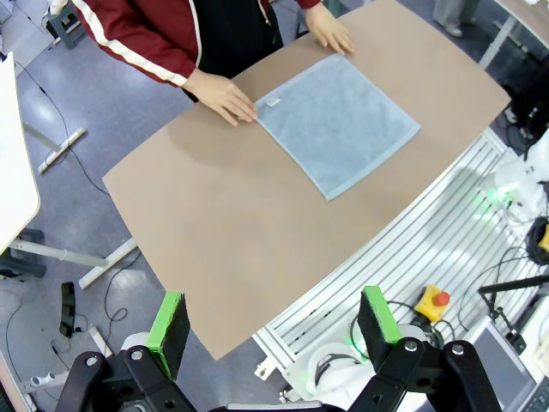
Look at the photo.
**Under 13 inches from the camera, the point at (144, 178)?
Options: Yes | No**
No

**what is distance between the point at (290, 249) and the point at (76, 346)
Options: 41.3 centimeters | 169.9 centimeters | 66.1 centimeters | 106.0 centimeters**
169.9 centimeters

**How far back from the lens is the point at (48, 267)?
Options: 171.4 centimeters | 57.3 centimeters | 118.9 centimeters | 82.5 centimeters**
171.4 centimeters

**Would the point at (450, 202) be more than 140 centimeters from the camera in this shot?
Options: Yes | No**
No

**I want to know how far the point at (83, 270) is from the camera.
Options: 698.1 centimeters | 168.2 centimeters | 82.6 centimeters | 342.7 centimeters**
168.2 centimeters

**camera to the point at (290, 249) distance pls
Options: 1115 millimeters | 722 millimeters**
722 millimeters

